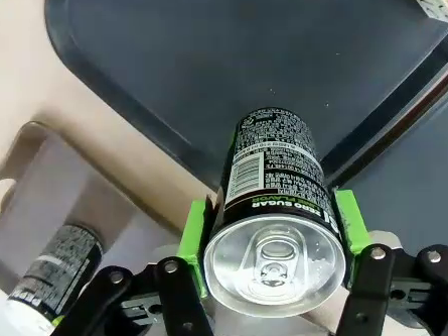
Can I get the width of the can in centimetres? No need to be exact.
5 centimetres
